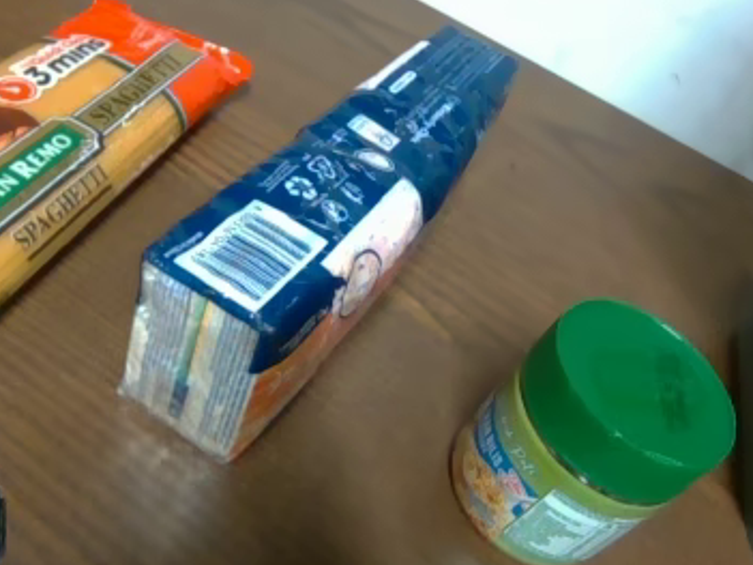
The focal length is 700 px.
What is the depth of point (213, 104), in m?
0.375
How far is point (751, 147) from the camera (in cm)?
55.2
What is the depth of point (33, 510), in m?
0.218
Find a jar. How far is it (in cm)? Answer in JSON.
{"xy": [599, 439], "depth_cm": 21.2}
